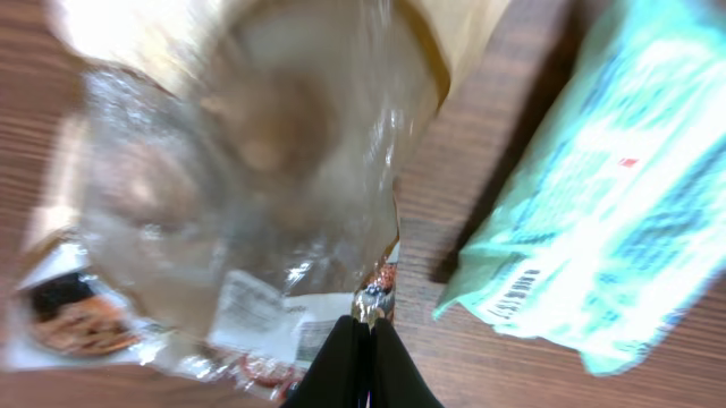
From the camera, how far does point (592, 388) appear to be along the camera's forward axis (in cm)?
17.2

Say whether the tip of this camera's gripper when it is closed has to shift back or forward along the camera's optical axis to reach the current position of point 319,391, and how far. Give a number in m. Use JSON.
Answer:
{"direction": "back", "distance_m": 0.036}

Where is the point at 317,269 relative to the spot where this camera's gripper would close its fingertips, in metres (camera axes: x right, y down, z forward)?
(-0.014, -0.013, 0.023)

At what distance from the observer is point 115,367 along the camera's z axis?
0.19 m

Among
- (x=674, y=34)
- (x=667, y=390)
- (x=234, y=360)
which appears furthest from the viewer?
(x=667, y=390)

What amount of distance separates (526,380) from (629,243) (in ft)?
0.30

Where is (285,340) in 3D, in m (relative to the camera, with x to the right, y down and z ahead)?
(-0.027, 0.046, 0.124)

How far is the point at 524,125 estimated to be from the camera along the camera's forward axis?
131mm

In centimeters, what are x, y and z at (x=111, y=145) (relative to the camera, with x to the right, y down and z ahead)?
(-7.8, -1.8, 11.2)

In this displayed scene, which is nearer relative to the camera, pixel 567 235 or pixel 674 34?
pixel 674 34

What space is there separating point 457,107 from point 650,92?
5.5 cm

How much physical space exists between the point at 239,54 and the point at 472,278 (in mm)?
107

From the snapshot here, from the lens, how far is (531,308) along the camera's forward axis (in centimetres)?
13.4

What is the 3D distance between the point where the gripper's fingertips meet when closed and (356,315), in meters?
0.03

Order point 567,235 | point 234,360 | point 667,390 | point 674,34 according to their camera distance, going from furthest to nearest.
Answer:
point 667,390 → point 234,360 → point 567,235 → point 674,34

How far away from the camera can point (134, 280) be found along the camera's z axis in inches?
5.27

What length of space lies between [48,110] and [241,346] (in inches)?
4.63

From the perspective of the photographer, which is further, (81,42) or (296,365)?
(296,365)

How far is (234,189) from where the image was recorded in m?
0.12

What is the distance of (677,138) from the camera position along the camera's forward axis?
102mm

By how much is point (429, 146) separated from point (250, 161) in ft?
0.21

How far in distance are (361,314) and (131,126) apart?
92mm

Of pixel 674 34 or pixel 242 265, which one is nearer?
pixel 674 34

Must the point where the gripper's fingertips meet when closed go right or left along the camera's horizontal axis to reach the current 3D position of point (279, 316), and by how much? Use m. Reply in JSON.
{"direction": "left", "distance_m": 0.027}

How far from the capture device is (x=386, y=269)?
0.12 m

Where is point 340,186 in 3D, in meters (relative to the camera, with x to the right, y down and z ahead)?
(-0.007, -0.006, 0.111)

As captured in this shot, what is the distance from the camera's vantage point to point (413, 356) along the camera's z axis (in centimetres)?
17.3
